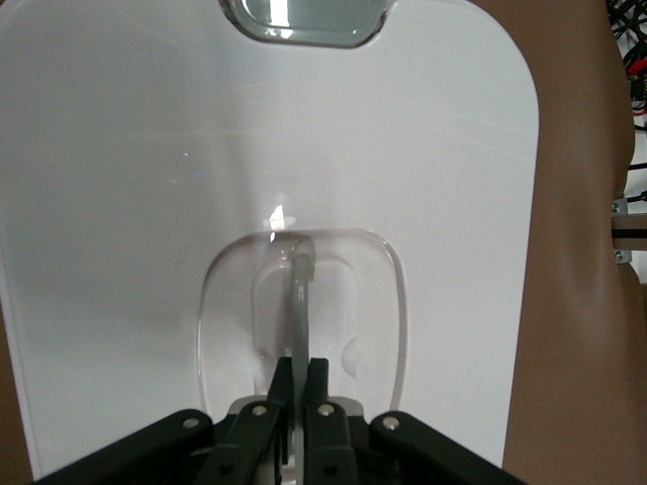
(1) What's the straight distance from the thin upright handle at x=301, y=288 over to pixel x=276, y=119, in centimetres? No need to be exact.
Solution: 8
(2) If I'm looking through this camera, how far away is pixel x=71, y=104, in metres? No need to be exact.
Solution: 0.15
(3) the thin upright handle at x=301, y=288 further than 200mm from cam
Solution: No
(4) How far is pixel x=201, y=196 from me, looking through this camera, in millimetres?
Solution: 179
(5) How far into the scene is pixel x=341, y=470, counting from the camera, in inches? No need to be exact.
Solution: 3
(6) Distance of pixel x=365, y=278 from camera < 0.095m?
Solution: No
